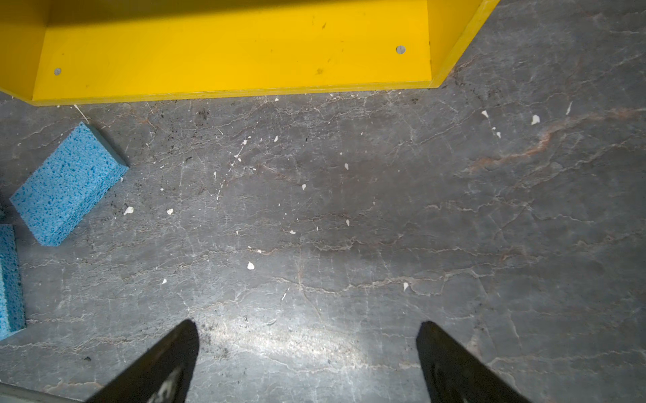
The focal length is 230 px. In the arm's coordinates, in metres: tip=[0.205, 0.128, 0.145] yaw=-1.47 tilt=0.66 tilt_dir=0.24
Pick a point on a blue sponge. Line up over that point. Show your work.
Blue sponge: at (75, 177)
Spot straight below the gripper: (327, 282)
Gap right in the picture ≈ -0.288 m
Gap up in the picture ≈ 0.105 m
Picture right, in the arm's axes = (cos(yaw), sin(yaw)) = (cos(-1.47), sin(-1.47)) = (0.101, -0.995)
Picture up, in the arm's axes = (-sin(yaw), cos(yaw)) = (0.995, 0.101)
Move = gap right * picture right + gap up * picture up = -0.288 * (0.101, -0.995) + 0.105 * (0.995, 0.101) = (0.075, 0.297) m
Target = tip + move = (0.205, 0.128) + (0.075, 0.297) = (0.280, 0.425) m
Length of the move = sqrt(0.075^2 + 0.297^2) = 0.306 m
Lined up to begin with (within 0.02 m)? 0.306 >= 0.02, so no
